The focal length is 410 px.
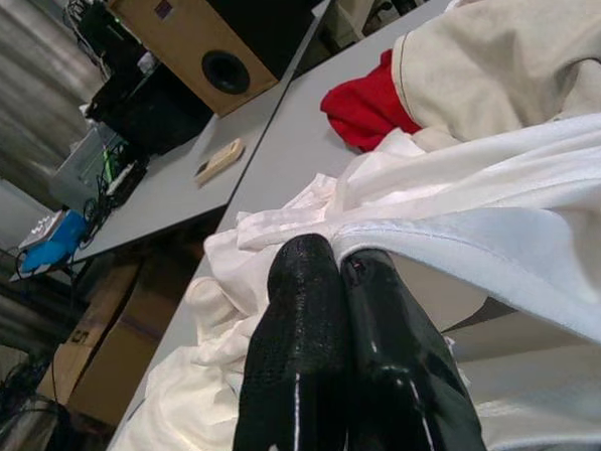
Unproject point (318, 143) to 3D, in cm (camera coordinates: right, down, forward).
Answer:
(2.5, -11.2, 56.7)

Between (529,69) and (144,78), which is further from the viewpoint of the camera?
(144,78)

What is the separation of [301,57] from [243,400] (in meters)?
0.887

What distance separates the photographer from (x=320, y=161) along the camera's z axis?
53.2 centimetres

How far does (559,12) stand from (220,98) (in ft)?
2.500

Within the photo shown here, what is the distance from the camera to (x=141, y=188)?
105.3cm

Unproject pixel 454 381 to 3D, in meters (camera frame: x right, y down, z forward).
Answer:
(0.023, 0.023, 0.062)

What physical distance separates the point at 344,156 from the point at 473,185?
0.310m

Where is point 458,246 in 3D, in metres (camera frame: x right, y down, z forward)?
(0.032, 0.004, 0.083)

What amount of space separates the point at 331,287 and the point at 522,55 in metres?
0.272

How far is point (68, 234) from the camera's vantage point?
1117 mm

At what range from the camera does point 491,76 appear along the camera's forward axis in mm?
295

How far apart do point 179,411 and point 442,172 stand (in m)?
0.288

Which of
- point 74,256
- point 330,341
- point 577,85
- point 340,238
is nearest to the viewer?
point 330,341

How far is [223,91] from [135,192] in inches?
14.93

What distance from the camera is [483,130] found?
29.3 centimetres

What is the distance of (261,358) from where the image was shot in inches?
2.51

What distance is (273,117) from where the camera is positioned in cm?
77.9

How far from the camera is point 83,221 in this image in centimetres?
115.7

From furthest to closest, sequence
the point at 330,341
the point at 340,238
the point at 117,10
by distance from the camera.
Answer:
the point at 117,10 > the point at 340,238 > the point at 330,341

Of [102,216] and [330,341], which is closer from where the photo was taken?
[330,341]

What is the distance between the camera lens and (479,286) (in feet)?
0.263
